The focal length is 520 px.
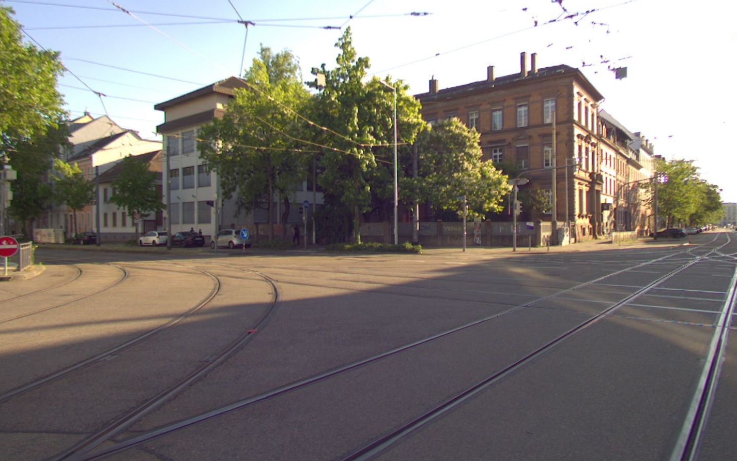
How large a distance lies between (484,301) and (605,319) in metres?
2.60

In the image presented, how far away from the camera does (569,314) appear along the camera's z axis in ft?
28.9

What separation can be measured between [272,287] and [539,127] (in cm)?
4095

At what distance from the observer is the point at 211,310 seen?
10159mm

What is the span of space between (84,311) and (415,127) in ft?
87.9

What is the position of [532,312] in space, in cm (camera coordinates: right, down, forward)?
(291, 141, 912)

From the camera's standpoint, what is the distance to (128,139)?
7682 cm

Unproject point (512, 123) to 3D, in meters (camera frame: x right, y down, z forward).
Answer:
(14.35, -10.35, 50.91)

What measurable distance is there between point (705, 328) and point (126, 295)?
12.1 metres

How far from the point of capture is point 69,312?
10.0m

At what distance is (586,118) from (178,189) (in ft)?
145

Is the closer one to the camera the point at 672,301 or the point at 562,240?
the point at 672,301

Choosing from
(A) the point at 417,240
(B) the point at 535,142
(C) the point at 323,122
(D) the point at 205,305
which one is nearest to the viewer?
(D) the point at 205,305

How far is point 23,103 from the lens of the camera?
90.3 feet

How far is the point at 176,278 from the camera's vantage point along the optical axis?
17.5 m

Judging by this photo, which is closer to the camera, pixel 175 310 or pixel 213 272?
pixel 175 310

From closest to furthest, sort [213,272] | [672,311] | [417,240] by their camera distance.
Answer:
[672,311] → [213,272] → [417,240]

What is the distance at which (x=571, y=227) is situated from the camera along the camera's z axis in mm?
44629

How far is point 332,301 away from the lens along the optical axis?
10.9 metres

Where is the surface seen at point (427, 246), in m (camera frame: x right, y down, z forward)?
(4.33, 1.13, 37.52)

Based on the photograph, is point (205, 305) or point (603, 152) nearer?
point (205, 305)

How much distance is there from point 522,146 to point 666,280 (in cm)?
3740

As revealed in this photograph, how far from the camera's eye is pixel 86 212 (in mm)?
74480
